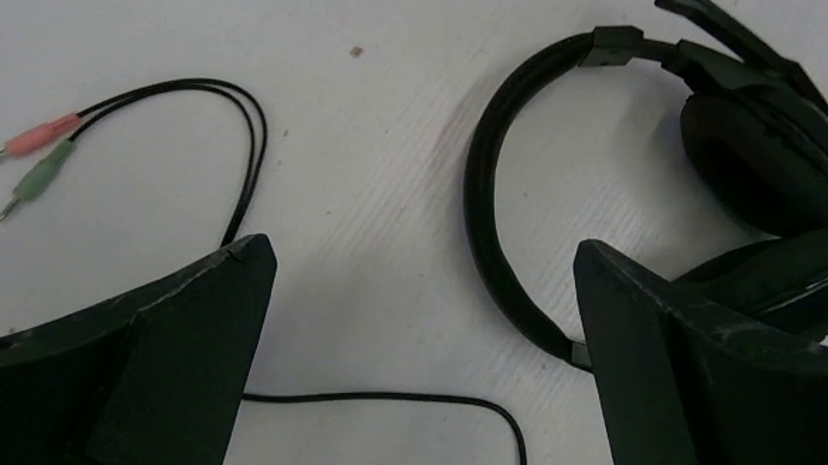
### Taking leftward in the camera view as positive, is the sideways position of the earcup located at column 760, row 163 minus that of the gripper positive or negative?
negative

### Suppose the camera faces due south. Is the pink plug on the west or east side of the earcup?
east

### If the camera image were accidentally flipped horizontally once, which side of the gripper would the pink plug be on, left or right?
right

